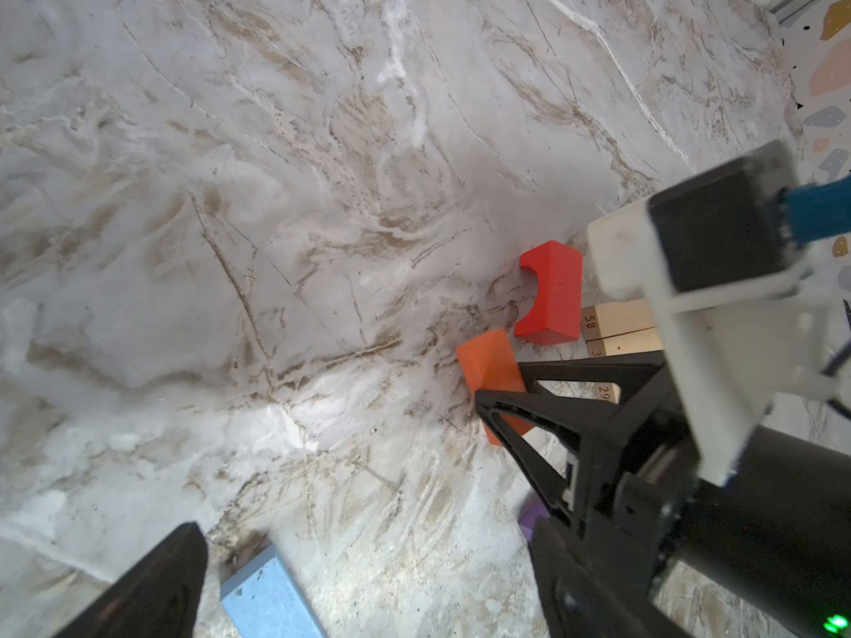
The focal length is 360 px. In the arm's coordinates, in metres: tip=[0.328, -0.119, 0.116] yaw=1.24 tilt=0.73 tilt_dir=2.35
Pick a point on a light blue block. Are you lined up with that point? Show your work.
Light blue block: at (264, 601)
Going straight down, the gripper lands at: (291, 476)
Gap right in the image ≈ -0.014 m
Gap up in the image ≈ -0.049 m
Image right, in the arm's axes = (cos(yaw), sin(yaw)) = (cos(1.24), sin(1.24)) = (0.325, 0.946)
Image up, in the arm's axes = (-sin(yaw), cos(yaw)) = (-0.946, 0.325)
Move = gap right * image right + gap up * image up = -0.014 * (0.325, 0.946) + (-0.049) * (-0.946, 0.325) = (0.042, -0.029) m
New position = tip + move = (0.328, -0.119) + (0.042, -0.029) = (0.370, -0.148) m
Distance to move = sqrt(0.042^2 + (-0.029)^2) = 0.051 m
Lined up (within 0.02 m)? 0.051 >= 0.02, so no
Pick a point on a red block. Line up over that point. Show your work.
Red block: at (549, 325)
Going straight down, the gripper lands at: (291, 476)
Gap right in the image ≈ 0.158 m
Gap up in the image ≈ 0.081 m
Image right, in the arm's axes = (cos(yaw), sin(yaw)) = (cos(1.24), sin(1.24)) = (0.325, 0.946)
Image up, in the arm's axes = (-sin(yaw), cos(yaw)) = (-0.946, 0.325)
Move = gap right * image right + gap up * image up = 0.158 * (0.325, 0.946) + 0.081 * (-0.946, 0.325) = (-0.025, 0.176) m
New position = tip + move = (0.328, -0.119) + (-0.025, 0.176) = (0.303, 0.057) m
Distance to move = sqrt((-0.025)^2 + 0.176^2) = 0.178 m
Lined up before moving (within 0.02 m)? 0.178 >= 0.02, so no
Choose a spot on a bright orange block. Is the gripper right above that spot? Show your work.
Bright orange block: at (489, 365)
Going straight down, the gripper lands at: (291, 476)
Gap right in the image ≈ 0.108 m
Gap up in the image ≈ 0.055 m
Image right, in the arm's axes = (cos(yaw), sin(yaw)) = (cos(1.24), sin(1.24)) = (0.325, 0.946)
Image up, in the arm's axes = (-sin(yaw), cos(yaw)) = (-0.946, 0.325)
Move = gap right * image right + gap up * image up = 0.108 * (0.325, 0.946) + 0.055 * (-0.946, 0.325) = (-0.017, 0.120) m
New position = tip + move = (0.328, -0.119) + (-0.017, 0.120) = (0.311, 0.001) m
Distance to move = sqrt((-0.017)^2 + 0.120^2) = 0.121 m
Lined up (within 0.02 m)? 0.121 >= 0.02, so no
